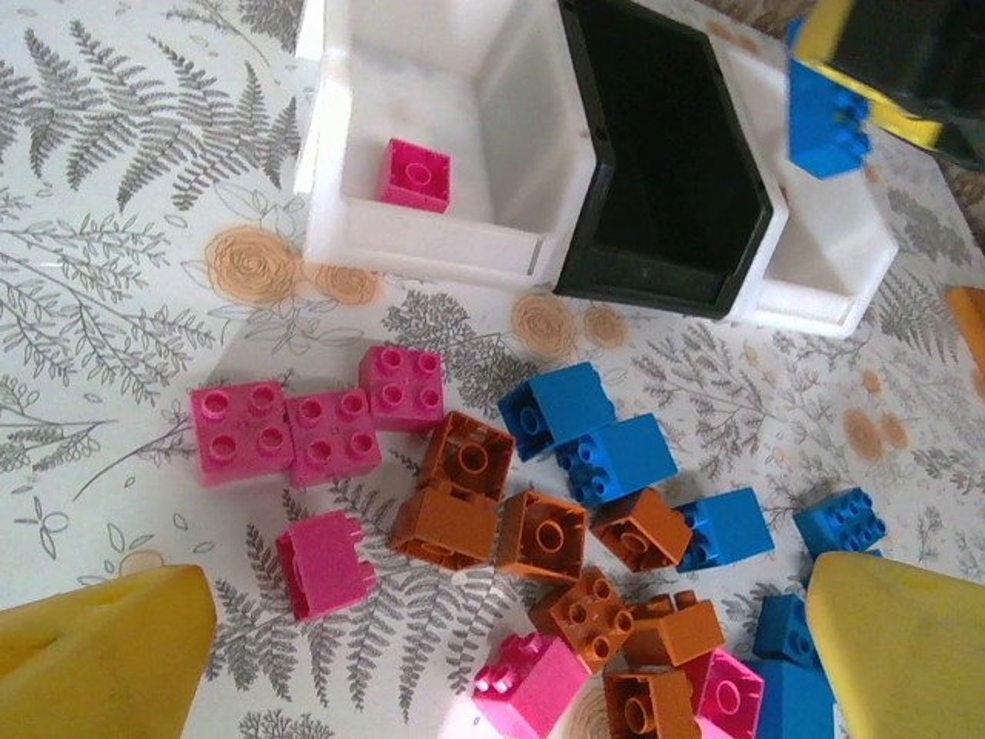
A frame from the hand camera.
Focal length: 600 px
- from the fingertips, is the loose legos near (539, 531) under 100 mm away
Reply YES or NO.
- NO
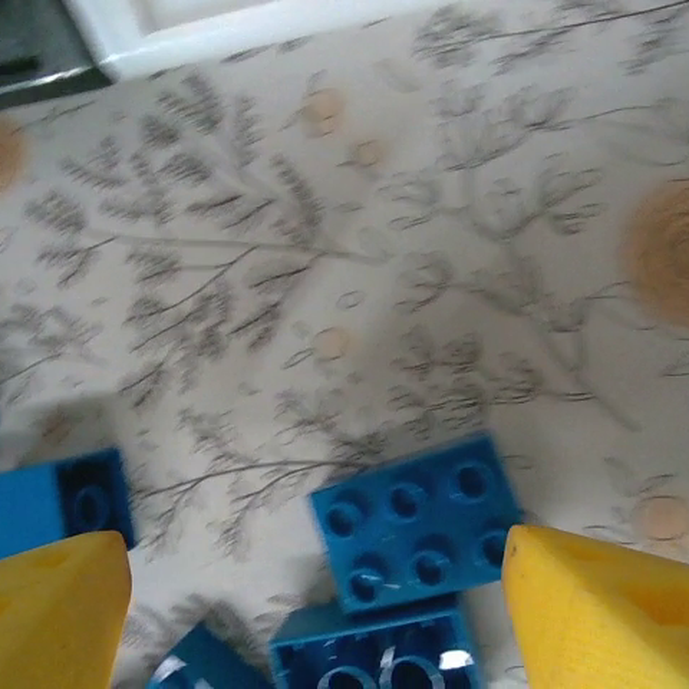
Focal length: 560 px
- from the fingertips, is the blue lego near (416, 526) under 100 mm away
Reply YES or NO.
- YES
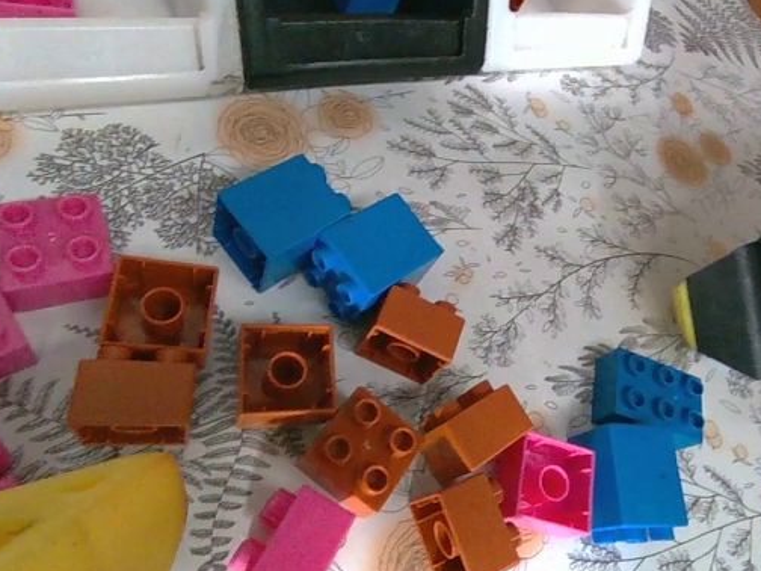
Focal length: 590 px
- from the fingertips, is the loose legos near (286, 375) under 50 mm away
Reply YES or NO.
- NO
